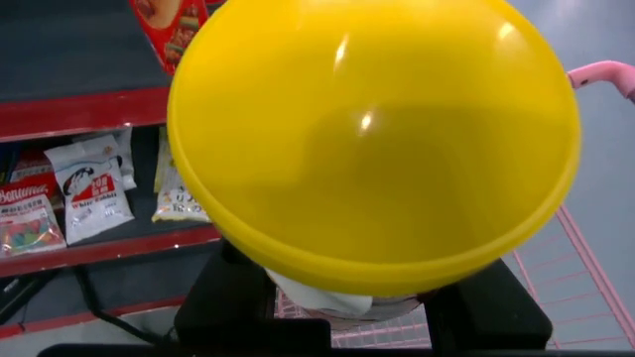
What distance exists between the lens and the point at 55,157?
69.3cm

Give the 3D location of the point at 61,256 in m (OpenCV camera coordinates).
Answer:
(-0.529, 0.156, 0.673)

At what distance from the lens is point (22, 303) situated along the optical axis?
96.8cm

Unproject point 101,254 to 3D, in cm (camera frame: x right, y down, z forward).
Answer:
(-45.6, 15.6, 69.1)

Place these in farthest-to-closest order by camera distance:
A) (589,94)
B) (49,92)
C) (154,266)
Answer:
(589,94) → (154,266) → (49,92)

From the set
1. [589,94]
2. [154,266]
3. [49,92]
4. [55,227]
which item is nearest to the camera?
[49,92]

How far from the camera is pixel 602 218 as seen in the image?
4.376 ft

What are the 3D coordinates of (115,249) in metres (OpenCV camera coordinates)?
(-0.426, 0.145, 0.690)

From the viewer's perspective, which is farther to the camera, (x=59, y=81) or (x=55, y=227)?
(x=55, y=227)

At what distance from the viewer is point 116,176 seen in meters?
0.696

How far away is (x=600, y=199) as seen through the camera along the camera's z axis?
1.369m

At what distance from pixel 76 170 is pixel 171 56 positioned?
1.759 ft

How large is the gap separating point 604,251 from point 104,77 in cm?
168.6

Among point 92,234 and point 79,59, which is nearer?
point 79,59

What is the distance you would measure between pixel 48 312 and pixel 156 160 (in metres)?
0.663

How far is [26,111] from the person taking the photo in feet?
1.092

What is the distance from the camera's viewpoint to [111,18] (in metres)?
0.402

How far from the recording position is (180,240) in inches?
27.71

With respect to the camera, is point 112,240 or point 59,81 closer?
point 59,81

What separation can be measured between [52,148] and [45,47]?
16.41 inches

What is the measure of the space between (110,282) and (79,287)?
93mm

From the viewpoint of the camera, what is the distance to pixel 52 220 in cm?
66.6

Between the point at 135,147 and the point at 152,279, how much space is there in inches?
18.49
